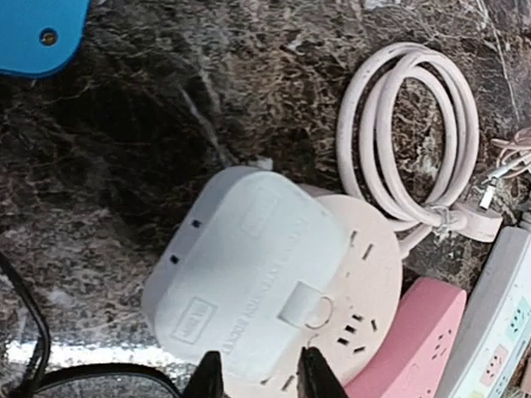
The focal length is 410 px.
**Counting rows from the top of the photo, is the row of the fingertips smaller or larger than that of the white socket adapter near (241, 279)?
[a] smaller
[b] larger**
b

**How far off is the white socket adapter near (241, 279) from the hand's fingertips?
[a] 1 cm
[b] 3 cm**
b

